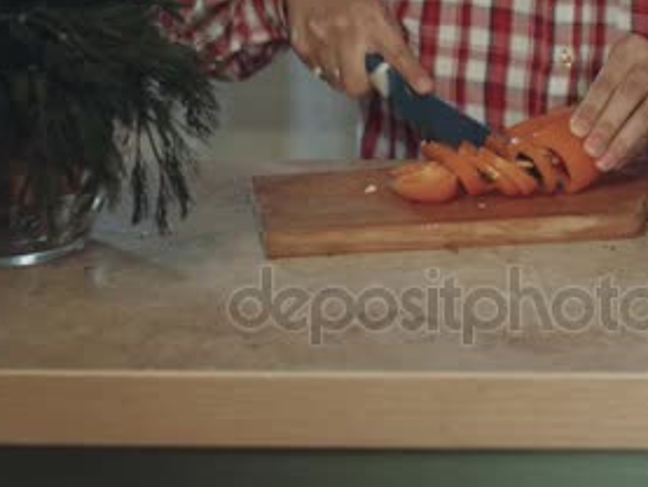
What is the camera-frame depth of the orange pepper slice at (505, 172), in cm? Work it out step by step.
Edge pixels: (479, 168), (539, 183)
True size across the line of sight ≈ 5.2 cm
Size in the image = √((539 − 479)² + (183 − 168)²) = 62 px
Focal length ≈ 1510 px
Depth = focal length × true size / size in the image = 1510 × 5.2 / 62 = 126.6 cm
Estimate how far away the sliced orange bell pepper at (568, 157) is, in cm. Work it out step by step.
Edge pixels: (544, 116), (587, 188)
True size across the line of sight ≈ 7.4 cm
Size in the image = √((587 − 544)² + (188 − 116)²) = 84 px
Depth = focal length × true size / size in the image = 1510 × 7.4 / 84 = 133.0 cm
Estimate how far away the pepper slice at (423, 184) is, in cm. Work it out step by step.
Edge pixels: (389, 181), (458, 181)
True size across the line of sight ≈ 5.8 cm
Size in the image = 458 − 389 = 69 px
Depth = focal length × true size / size in the image = 1510 × 5.8 / 69 = 126.9 cm
